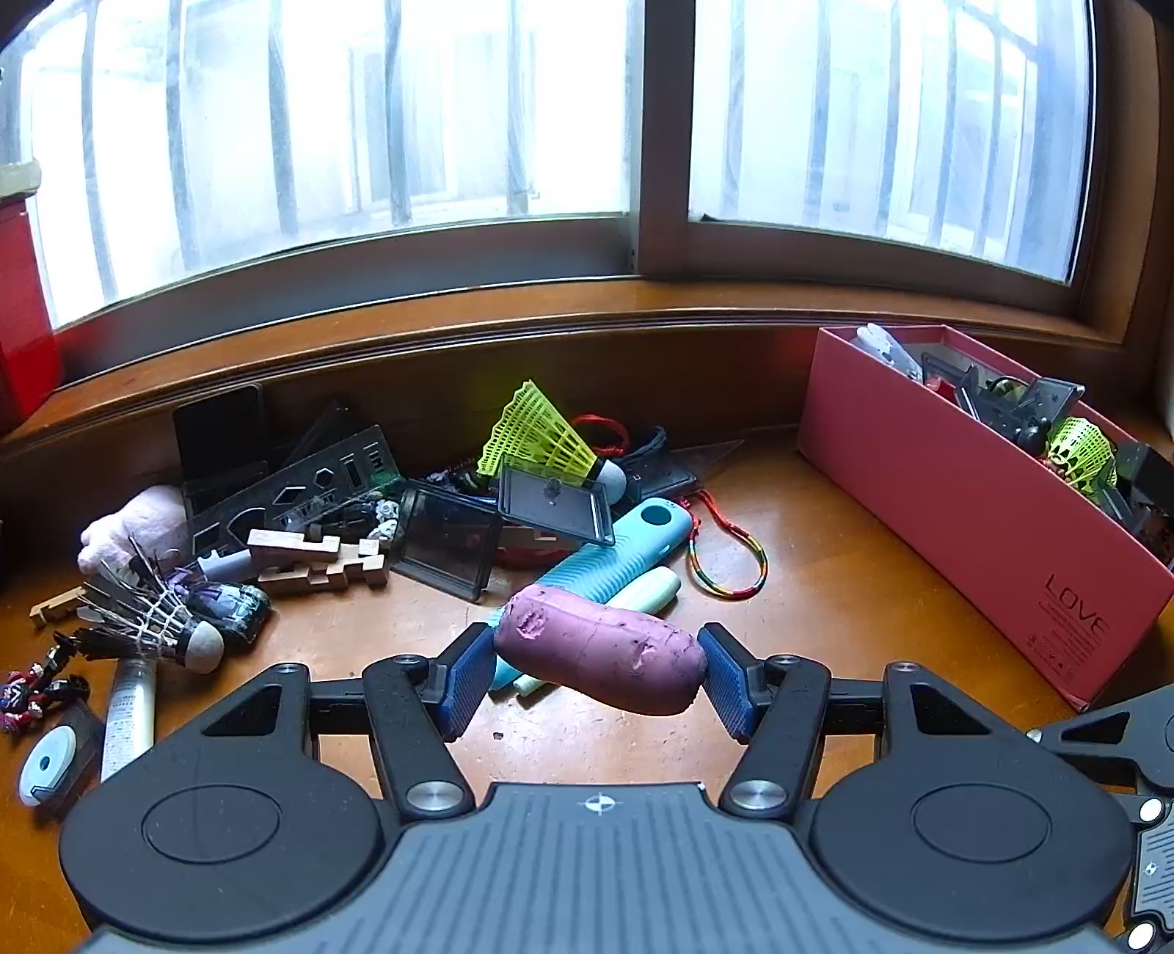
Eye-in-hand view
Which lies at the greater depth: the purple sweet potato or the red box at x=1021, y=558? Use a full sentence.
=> Between the purple sweet potato and the red box at x=1021, y=558, the one lying at greater depth is the red box.
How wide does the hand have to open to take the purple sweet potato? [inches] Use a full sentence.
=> Width-wise, the purple sweet potato comes in at 0.9 inches.
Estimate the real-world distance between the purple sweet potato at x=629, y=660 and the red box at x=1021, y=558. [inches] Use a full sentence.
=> The actual distance between the purple sweet potato at x=629, y=660 and the red box at x=1021, y=558 is close to 9.2 inches.
